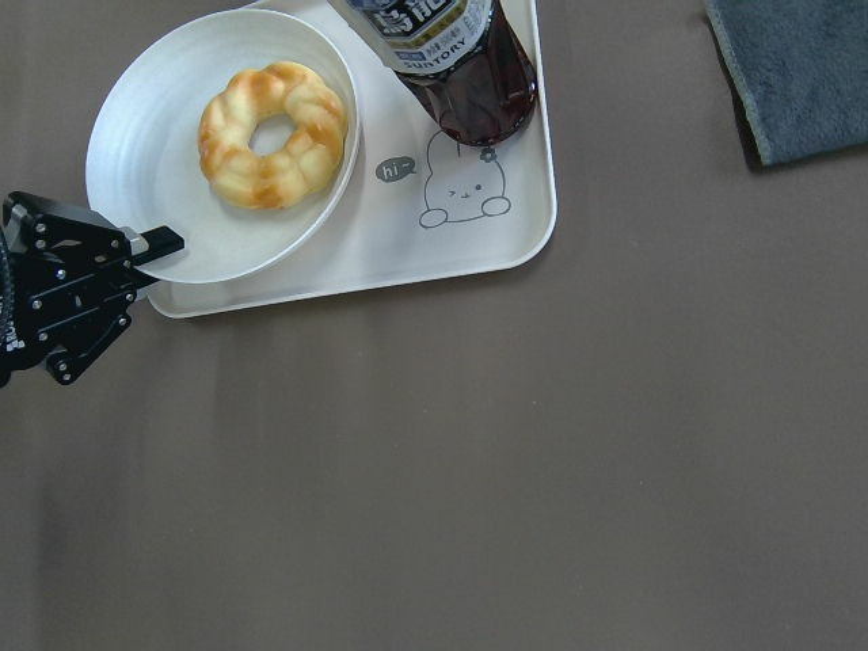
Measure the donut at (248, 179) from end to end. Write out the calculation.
Physical size ≈ 9.6 cm
Edges: (272, 64), (272, 208)
Apparent size = 208 - 64 = 144 px
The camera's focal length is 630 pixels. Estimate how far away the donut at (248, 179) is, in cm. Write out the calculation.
Distance from the camera = focal length · physical size / apparent size = 630 · 9.6 / 144 = 42.0 cm
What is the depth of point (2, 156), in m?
0.546
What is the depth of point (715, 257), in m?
0.338
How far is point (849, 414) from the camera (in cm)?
31.0
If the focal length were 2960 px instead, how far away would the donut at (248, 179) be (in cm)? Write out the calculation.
Distance from the camera = focal length · physical size / apparent size = 2960 · 9.6 / 144 = 197.3 cm
